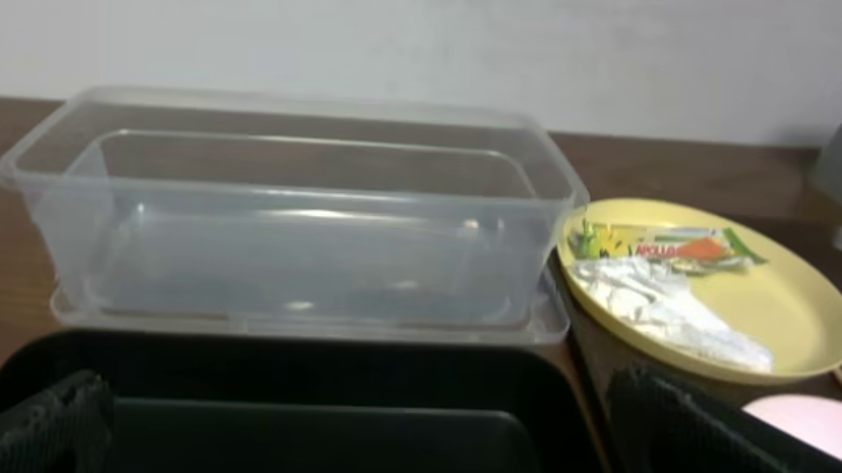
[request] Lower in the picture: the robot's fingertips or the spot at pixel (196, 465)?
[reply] the spot at pixel (196, 465)
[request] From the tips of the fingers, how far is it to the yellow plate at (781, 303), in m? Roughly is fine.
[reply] 0.40
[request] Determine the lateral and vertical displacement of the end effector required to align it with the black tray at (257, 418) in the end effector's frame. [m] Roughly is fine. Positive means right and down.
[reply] (-0.05, +0.14)
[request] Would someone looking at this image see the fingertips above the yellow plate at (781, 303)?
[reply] no
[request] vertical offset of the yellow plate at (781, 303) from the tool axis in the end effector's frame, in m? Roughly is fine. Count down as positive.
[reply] +0.15
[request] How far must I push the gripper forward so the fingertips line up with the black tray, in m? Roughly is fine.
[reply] 0.12
